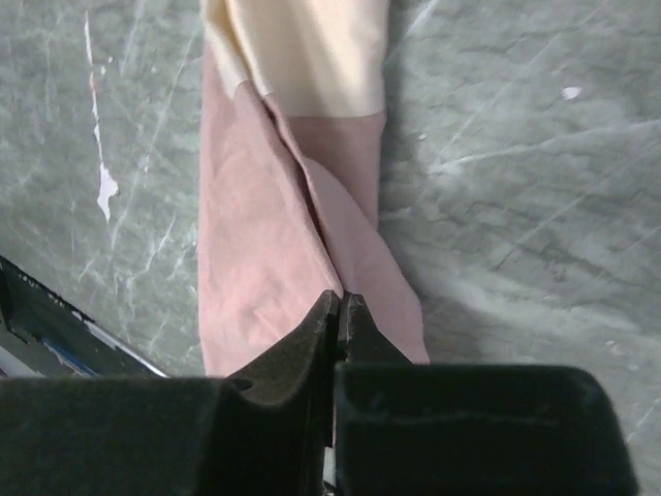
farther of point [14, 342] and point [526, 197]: Point [14, 342]
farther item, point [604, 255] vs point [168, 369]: Point [168, 369]
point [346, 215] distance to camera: 16 centimetres
